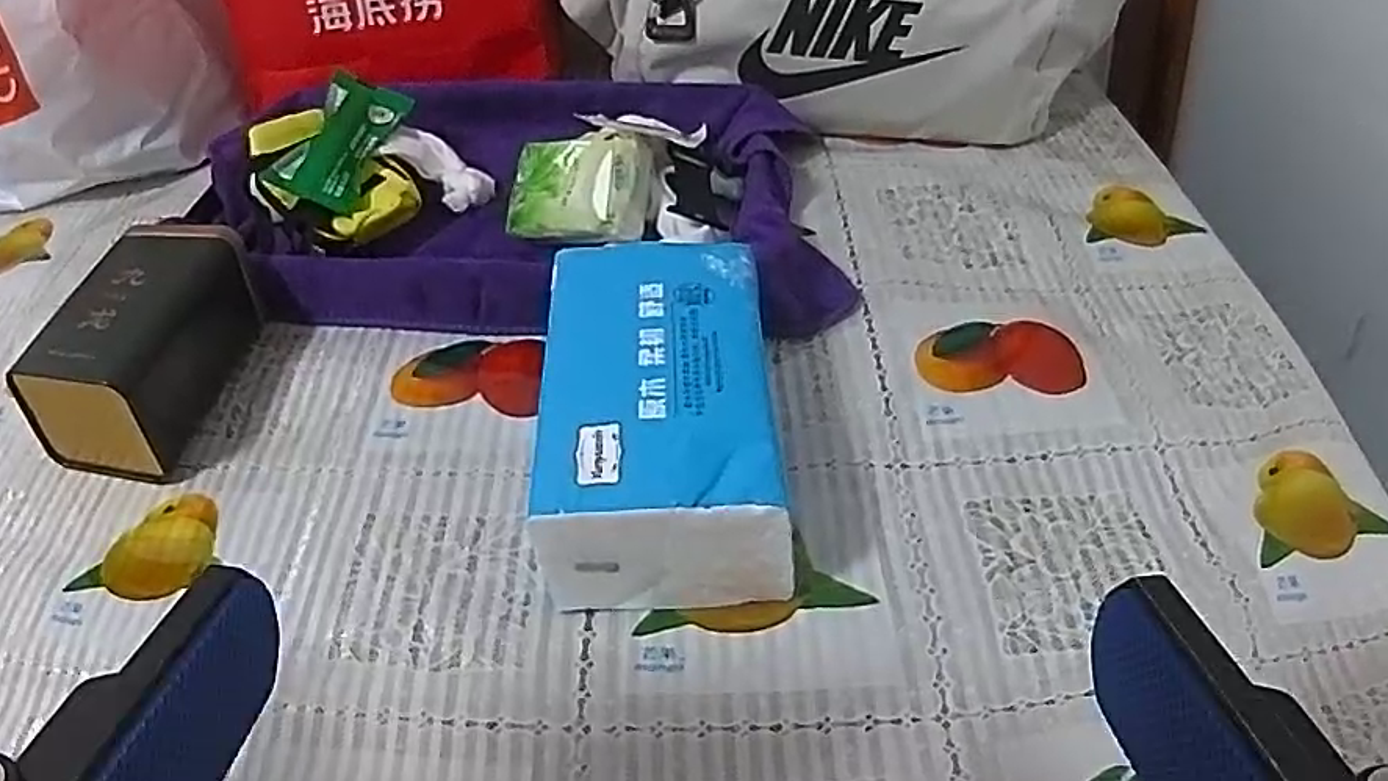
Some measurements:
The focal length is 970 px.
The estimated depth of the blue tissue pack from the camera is 0.317 m.
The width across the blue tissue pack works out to 0.084 m.
